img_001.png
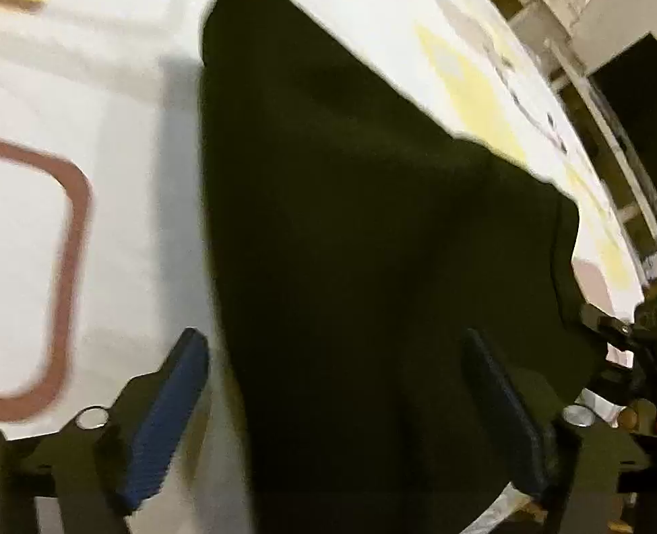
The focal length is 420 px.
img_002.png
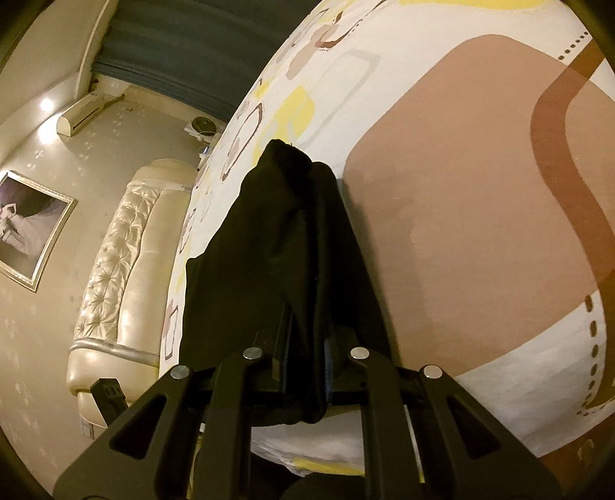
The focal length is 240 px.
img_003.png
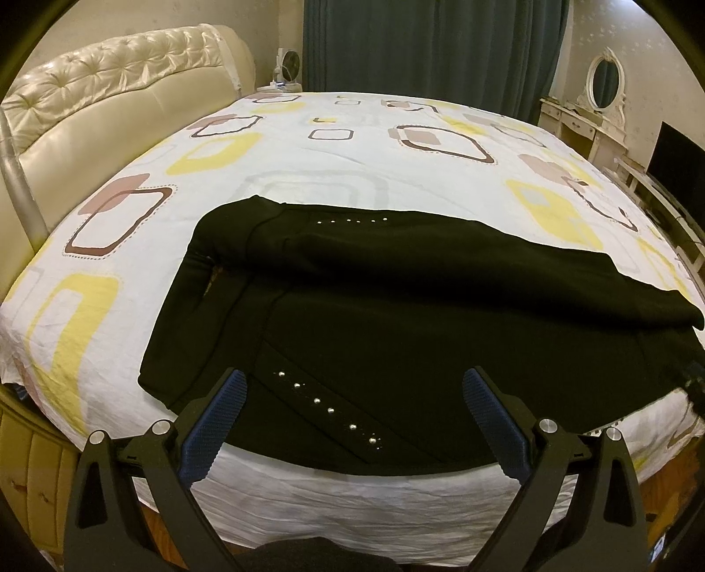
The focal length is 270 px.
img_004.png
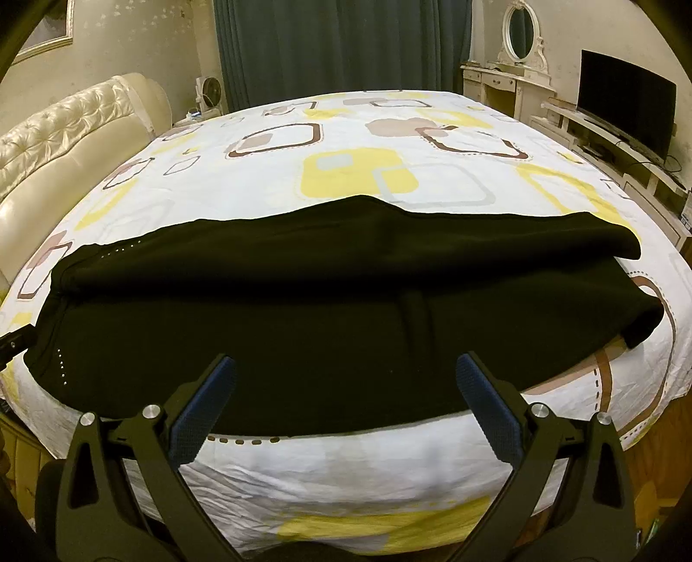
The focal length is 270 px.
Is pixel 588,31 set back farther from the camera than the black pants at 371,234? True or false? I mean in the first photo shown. True.
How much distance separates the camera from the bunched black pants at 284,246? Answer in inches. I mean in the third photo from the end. Roughly 5.6 inches from the viewpoint.
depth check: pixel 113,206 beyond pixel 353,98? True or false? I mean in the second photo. True.
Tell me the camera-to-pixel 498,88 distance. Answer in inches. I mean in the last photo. That's 62.6 inches.
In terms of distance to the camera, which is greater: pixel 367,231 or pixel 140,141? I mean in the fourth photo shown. The more distant is pixel 140,141.
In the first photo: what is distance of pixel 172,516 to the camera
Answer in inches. I'd say 4.3 inches.
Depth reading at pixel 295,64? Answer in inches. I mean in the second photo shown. Roughly 20.8 inches.
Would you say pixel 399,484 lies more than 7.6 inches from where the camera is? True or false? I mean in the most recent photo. False.
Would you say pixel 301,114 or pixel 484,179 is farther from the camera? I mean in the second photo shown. Farther: pixel 301,114
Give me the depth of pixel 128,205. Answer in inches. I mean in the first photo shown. 5.7 inches or so.
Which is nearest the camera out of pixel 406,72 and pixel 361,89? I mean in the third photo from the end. Pixel 406,72, it seems.
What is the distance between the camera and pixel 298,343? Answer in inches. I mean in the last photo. The camera is 6.5 inches from pixel 298,343.
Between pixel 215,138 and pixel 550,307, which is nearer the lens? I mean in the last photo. Pixel 550,307 is nearer.
